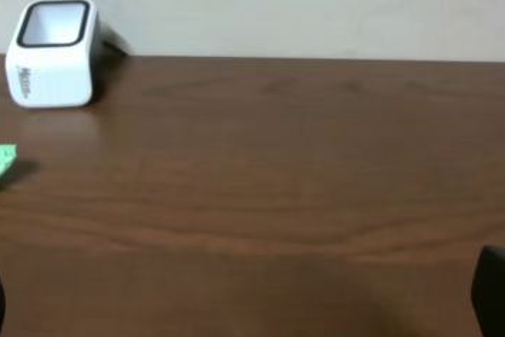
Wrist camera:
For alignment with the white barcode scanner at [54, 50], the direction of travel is left.
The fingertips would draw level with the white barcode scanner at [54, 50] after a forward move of 0.389 metres.
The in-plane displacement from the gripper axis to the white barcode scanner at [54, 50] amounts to 0.181 metres to the left and 0.051 metres down.
